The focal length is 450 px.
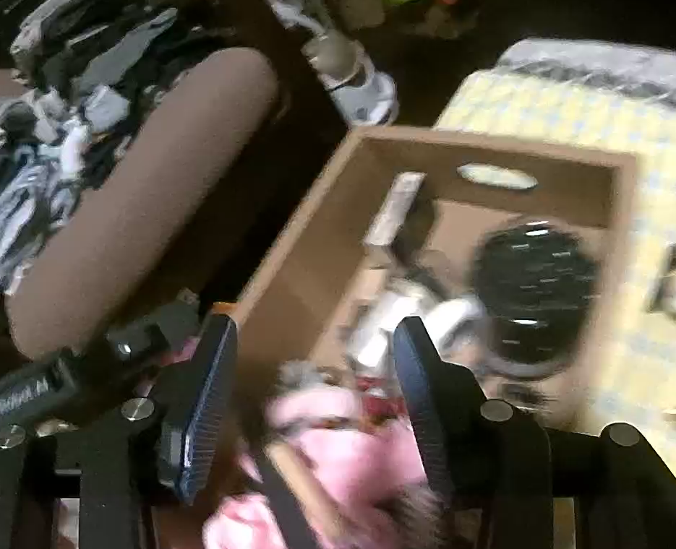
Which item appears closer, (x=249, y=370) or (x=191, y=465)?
(x=191, y=465)

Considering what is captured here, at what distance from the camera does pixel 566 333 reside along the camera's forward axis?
0.725 feet

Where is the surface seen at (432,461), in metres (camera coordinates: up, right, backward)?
(-0.041, 0.020, -0.089)

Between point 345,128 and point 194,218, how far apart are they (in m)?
0.41

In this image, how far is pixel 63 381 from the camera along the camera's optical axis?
0.438 ft

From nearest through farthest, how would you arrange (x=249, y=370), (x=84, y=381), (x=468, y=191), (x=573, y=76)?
(x=84, y=381), (x=249, y=370), (x=468, y=191), (x=573, y=76)

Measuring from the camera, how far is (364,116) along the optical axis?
1124 millimetres

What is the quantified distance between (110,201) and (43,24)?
1.344 ft

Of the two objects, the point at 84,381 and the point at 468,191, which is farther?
the point at 468,191

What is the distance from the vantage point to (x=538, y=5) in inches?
33.64

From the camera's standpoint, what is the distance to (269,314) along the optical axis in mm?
326

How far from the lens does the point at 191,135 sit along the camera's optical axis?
0.71m

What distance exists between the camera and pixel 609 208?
0.872 feet

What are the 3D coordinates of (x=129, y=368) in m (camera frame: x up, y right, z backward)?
(-0.042, -0.087, -0.171)

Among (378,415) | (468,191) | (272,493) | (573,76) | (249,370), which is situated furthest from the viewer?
(573,76)

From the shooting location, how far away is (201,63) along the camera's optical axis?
777 mm

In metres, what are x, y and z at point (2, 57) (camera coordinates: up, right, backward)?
(0.488, -0.806, -0.744)

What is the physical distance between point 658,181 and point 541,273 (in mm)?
188

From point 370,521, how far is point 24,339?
674 millimetres

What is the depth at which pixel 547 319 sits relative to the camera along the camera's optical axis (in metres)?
0.22

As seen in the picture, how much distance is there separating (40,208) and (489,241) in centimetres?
71.0

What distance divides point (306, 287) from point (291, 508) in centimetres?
17.4

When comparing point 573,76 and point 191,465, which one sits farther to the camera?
point 573,76
